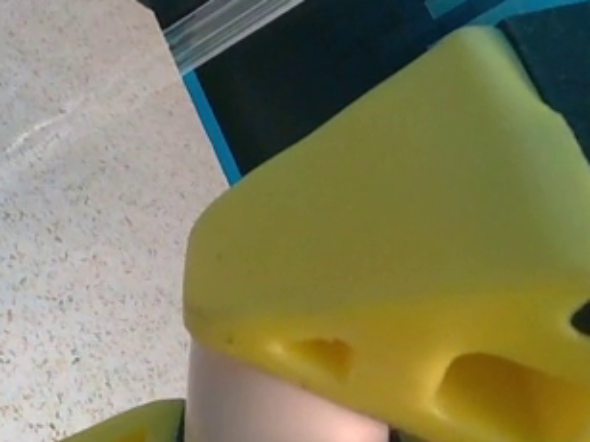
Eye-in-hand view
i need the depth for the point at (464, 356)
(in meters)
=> The range from the camera to the point at (464, 356) is 0.056m.
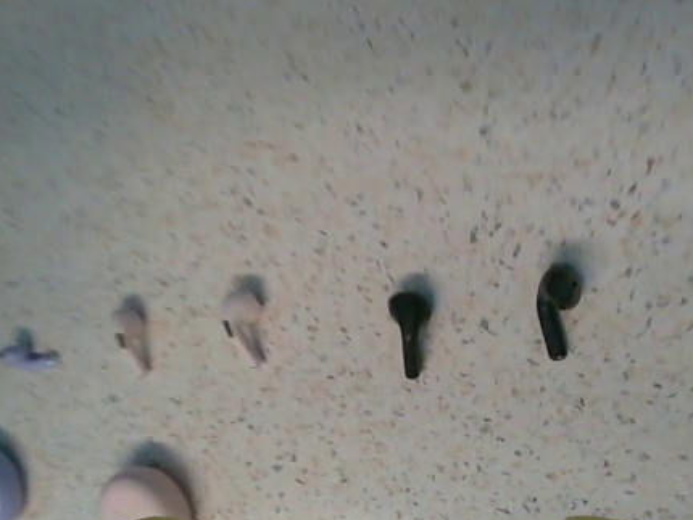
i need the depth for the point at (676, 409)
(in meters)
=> The range from the camera to the point at (676, 409) is 0.195m.
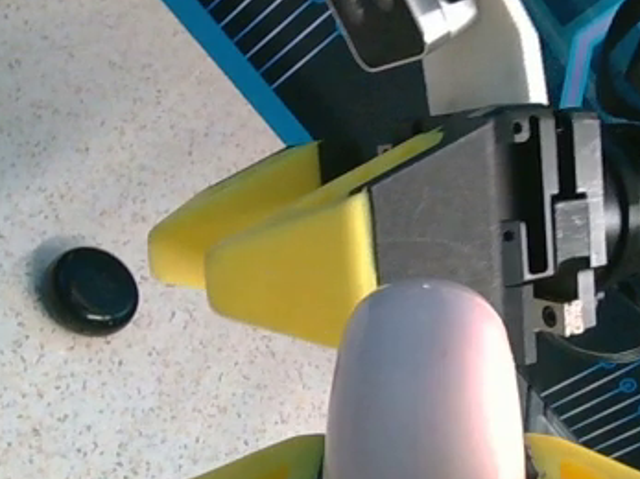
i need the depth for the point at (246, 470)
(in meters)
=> The range from the camera to the point at (246, 470) is 0.083m.
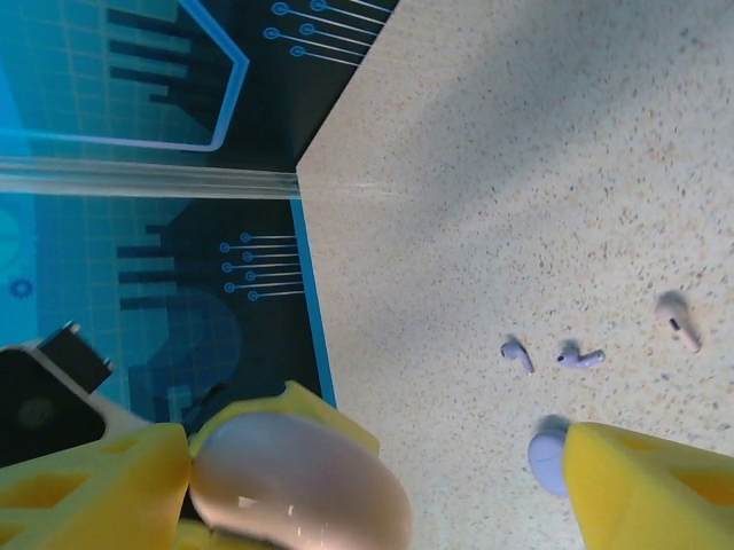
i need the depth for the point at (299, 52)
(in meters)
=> The range from the camera to the point at (299, 52) is 0.567m.
